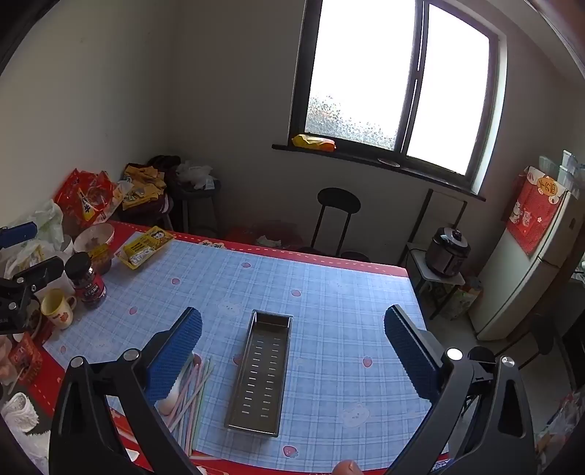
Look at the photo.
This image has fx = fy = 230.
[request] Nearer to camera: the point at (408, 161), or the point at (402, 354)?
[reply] point at (402, 354)
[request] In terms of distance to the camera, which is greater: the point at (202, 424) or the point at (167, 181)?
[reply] point at (167, 181)
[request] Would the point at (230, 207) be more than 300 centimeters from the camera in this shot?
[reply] No.
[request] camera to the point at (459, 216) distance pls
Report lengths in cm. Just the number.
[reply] 131.3
